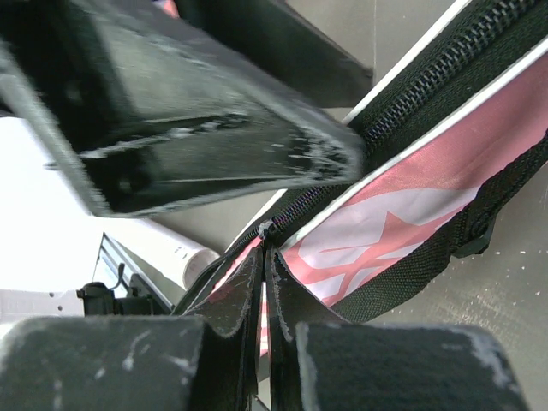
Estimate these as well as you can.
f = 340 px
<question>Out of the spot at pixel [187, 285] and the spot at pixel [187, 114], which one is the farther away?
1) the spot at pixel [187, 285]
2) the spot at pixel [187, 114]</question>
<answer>1) the spot at pixel [187, 285]</answer>
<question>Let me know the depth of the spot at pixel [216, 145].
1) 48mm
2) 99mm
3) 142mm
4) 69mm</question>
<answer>2) 99mm</answer>
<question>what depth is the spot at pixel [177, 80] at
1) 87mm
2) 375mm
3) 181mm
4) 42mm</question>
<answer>1) 87mm</answer>
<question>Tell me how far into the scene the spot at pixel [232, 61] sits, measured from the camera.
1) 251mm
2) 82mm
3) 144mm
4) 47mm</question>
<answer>2) 82mm</answer>
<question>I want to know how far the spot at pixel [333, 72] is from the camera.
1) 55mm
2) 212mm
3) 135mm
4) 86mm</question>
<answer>3) 135mm</answer>
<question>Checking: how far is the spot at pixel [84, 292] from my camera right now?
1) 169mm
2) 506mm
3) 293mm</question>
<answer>2) 506mm</answer>
